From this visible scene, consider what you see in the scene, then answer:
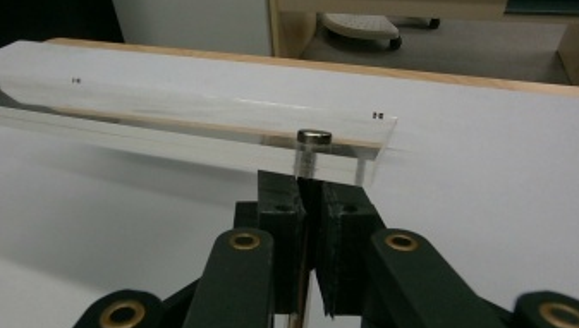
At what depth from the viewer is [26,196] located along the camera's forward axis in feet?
0.949

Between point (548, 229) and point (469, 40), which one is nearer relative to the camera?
point (548, 229)

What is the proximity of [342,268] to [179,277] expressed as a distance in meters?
0.177

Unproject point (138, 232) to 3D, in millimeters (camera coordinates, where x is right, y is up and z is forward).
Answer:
(-106, -48, 257)

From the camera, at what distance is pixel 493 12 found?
1.233 meters

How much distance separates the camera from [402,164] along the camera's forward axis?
29.9cm

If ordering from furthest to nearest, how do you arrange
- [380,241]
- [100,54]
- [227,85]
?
[100,54], [227,85], [380,241]

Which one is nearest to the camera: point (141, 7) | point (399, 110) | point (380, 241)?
point (380, 241)

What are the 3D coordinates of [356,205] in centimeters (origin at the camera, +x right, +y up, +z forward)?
(1.4, -0.9, 8.0)

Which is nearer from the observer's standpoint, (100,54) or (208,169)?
(208,169)

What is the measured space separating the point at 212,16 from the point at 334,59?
60.6 centimetres

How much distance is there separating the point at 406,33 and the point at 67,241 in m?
1.953

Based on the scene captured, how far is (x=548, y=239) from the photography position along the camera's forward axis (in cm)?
23.9

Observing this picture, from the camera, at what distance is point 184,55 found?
1.674 ft

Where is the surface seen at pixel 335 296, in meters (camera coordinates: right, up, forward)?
(0.010, -0.028, 0.079)

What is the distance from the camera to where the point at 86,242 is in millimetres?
251

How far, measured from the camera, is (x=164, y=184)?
29.3cm

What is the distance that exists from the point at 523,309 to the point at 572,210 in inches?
9.85

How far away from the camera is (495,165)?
292 millimetres

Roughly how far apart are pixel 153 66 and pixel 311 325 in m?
0.381

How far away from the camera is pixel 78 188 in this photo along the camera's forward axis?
29.5 centimetres

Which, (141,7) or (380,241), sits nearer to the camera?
(380,241)

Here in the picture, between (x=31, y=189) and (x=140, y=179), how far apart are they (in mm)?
92
